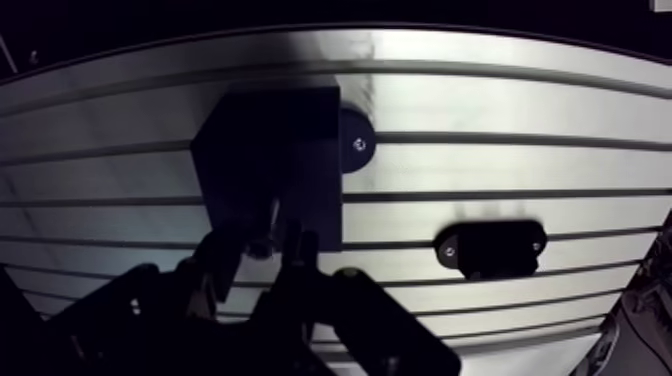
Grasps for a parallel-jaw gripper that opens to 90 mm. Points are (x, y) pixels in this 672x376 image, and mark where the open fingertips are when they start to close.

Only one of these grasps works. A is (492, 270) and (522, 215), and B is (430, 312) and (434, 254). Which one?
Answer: A

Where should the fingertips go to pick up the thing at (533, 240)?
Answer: [[462, 283], [473, 213]]

